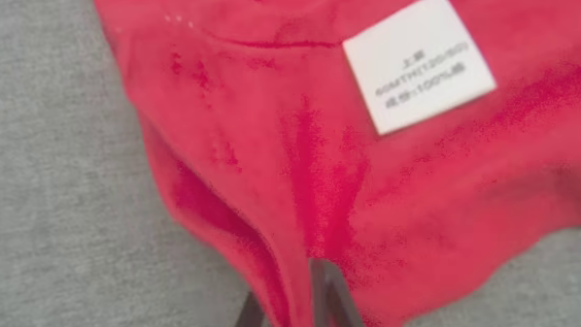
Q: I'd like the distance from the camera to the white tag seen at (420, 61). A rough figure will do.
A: 0.12 m, roughly.
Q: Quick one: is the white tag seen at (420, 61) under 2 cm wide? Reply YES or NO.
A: NO
